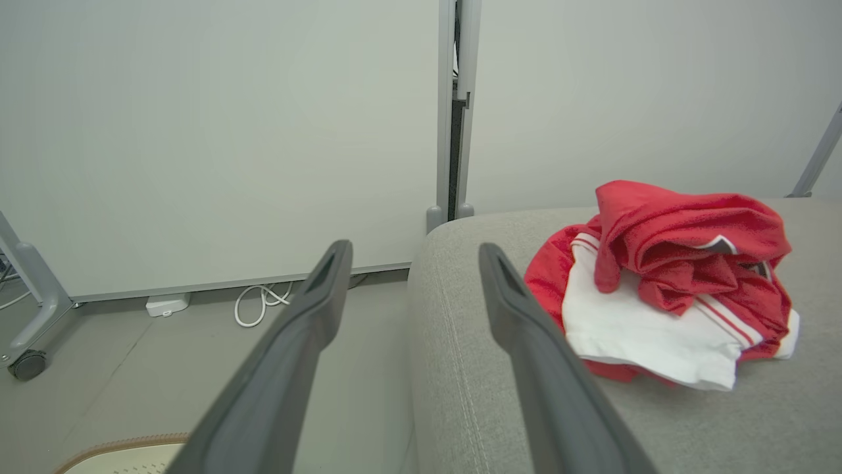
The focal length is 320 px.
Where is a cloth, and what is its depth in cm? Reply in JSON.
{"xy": [647, 277], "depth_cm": 23.6}
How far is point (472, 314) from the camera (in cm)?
32.9
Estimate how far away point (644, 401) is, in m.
0.225
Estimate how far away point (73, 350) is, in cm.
70.0
